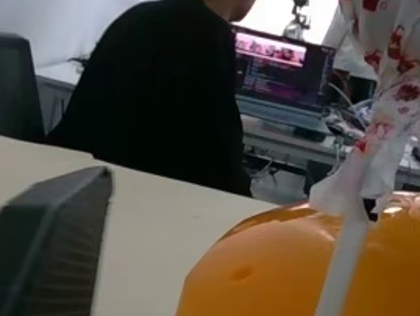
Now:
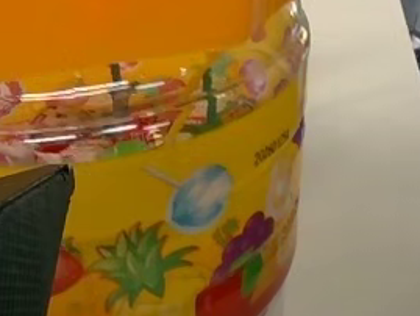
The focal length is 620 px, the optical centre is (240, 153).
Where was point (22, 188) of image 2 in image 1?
on the gripper
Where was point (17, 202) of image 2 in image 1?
on the gripper
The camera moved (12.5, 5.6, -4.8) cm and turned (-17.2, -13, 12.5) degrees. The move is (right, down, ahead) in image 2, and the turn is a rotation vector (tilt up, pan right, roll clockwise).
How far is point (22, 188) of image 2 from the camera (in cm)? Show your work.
Match in image 1: it moves with the camera, so can't triangulate
Depth by eye ≈ 8.2 cm
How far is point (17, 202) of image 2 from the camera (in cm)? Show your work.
Match in image 1: it moves with the camera, so can't triangulate
Depth by eye ≈ 7.8 cm
